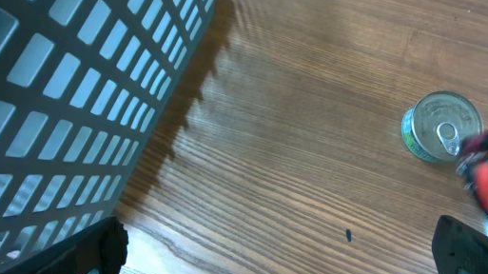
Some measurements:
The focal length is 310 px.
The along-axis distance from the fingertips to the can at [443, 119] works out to 0.222 metres.
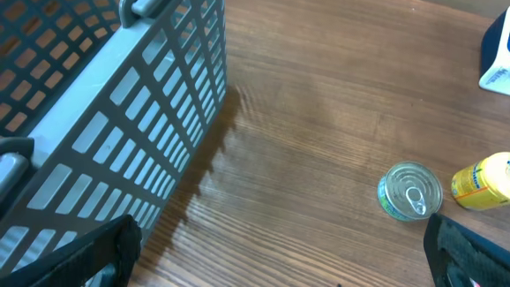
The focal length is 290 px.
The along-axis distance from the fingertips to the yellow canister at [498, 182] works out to 0.189 metres.
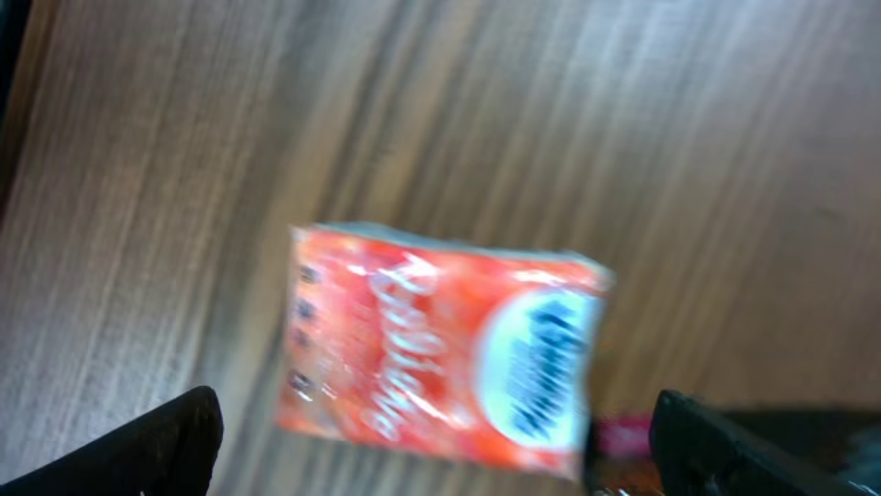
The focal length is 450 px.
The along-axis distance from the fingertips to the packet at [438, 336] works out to 0.011 metres.
